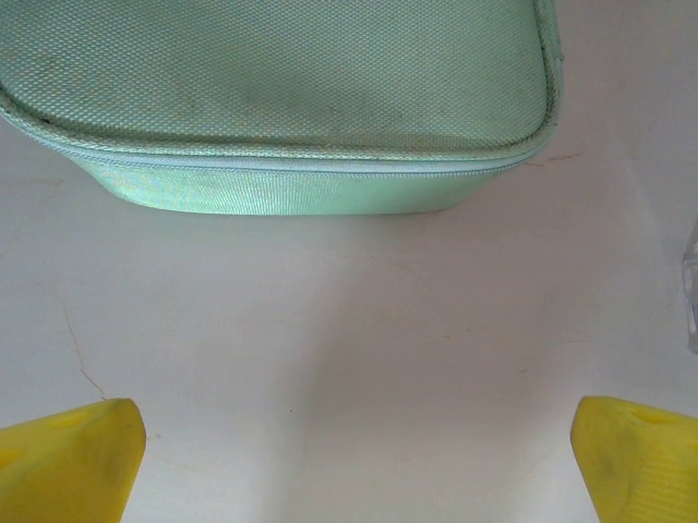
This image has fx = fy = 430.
The direct distance between the surface at <179, 495> and the surface at <49, 128> works out to 17.7 centimeters.
Between the surface at <49, 128> and the surface at <179, 495>, the greater distance from the camera belongs to the surface at <179, 495>.
The surface at <92, 50> has a depth from the camera of 14.6 centimeters.
The distance from the camera to the surface at <565, 113> is 28.6 centimeters.
The distance between the lens and the surface at <372, 255> is 24.7 centimeters.
The distance separating the surface at <565, 113> and the surface at <483, 181> is roughly 14.1 centimeters.
Measured from the camera, the closer of the surface at <483, 181> and the surface at <464, 392> is the surface at <483, 181>.
